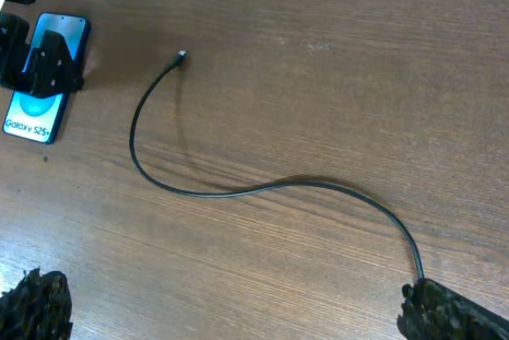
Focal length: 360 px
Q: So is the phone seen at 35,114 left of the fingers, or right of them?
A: left
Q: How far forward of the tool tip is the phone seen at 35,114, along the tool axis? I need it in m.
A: 0.332 m
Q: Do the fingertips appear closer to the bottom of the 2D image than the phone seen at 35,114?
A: yes
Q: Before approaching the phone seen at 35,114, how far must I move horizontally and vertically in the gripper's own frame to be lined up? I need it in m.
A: 0.249 m to the left, then 0.050 m down
